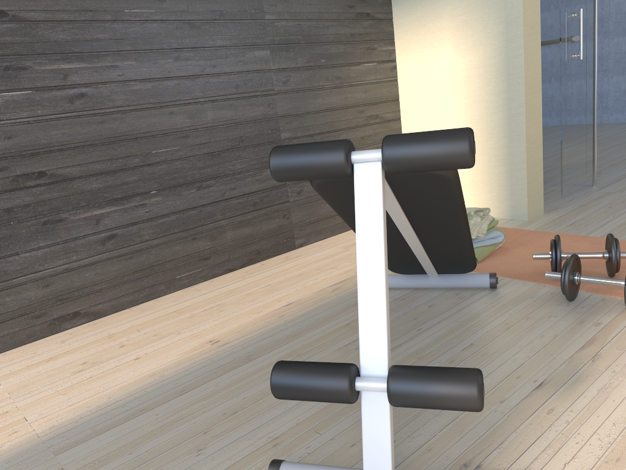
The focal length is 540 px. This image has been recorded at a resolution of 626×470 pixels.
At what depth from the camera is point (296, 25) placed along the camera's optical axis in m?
3.00

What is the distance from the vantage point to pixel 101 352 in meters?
2.08

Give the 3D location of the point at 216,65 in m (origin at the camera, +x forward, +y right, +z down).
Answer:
(2.70, -0.48, -0.84)

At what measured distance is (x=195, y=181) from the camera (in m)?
2.69

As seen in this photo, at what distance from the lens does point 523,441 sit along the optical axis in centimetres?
128

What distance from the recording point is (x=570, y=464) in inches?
46.9

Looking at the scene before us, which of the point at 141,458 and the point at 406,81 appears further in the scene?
the point at 406,81

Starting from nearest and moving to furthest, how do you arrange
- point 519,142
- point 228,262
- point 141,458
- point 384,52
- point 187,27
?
point 141,458 < point 187,27 < point 228,262 < point 519,142 < point 384,52

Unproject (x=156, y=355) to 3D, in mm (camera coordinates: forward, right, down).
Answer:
(1997, -577, 442)

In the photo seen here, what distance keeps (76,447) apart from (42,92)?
1425 mm

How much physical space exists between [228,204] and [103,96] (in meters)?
0.80

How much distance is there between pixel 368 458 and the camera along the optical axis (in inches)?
44.8

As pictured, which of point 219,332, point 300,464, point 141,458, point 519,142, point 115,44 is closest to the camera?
point 300,464

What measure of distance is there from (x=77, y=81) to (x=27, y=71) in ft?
0.64

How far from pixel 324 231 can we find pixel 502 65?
1385mm

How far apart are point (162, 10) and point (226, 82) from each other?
447mm

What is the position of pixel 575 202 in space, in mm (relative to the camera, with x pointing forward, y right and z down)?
(3433, 1663, -203)

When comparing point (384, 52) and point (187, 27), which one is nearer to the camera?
point (187, 27)

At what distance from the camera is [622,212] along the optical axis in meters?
3.10

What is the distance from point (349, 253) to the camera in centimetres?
296

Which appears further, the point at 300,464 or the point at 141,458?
the point at 141,458

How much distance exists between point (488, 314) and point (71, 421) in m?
1.43

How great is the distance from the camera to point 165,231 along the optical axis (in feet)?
8.57
